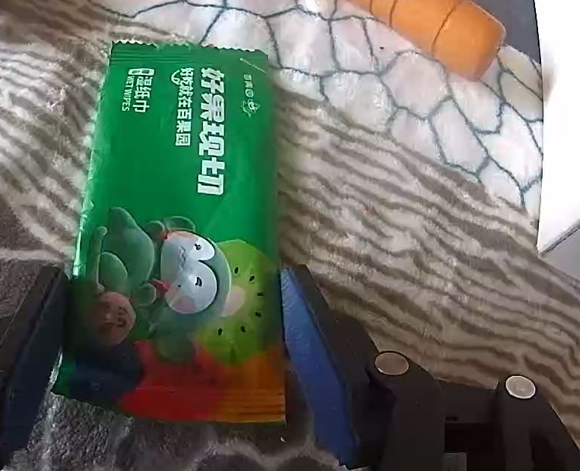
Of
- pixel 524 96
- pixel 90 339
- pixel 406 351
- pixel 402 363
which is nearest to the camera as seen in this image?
pixel 402 363

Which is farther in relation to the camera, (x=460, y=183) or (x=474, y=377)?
(x=460, y=183)

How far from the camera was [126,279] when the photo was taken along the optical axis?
0.112m

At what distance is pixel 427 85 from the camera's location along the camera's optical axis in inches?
6.87

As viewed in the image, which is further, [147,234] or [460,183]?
[460,183]

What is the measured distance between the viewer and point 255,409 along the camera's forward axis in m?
0.110

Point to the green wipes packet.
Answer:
(182, 225)

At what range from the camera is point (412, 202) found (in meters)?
0.150

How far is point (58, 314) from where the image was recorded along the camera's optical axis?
9.5 centimetres

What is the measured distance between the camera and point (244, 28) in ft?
0.544

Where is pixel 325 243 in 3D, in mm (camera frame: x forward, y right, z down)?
(138, 11, 3)

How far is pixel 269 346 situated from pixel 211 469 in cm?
3.6

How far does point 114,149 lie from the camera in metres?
0.126

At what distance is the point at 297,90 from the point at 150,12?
0.068 metres

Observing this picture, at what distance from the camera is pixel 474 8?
157 mm

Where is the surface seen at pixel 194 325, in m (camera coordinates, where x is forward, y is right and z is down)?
(0.112, -0.023, 0.023)

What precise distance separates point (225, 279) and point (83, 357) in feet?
0.135

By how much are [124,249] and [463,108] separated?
0.139m
